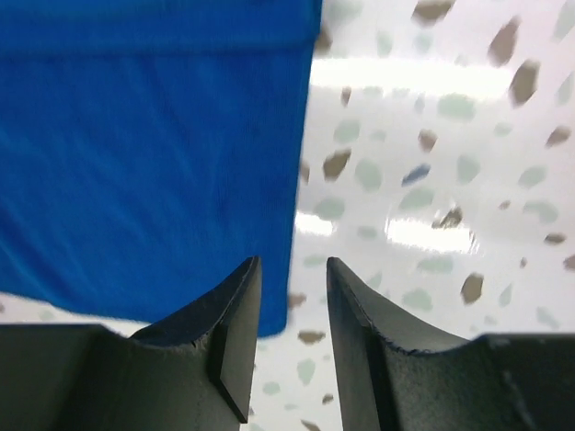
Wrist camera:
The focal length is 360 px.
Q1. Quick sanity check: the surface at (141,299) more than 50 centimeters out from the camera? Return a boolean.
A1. false

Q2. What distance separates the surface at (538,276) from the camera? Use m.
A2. 0.210 meters.

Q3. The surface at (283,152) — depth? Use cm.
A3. Depth: 21.6 centimeters.

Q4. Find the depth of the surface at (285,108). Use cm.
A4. Its depth is about 20.8 centimeters.

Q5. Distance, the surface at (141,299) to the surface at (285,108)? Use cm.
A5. Best guess: 16.9 centimeters.

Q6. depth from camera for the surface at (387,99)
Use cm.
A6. Its depth is about 19.9 centimeters.

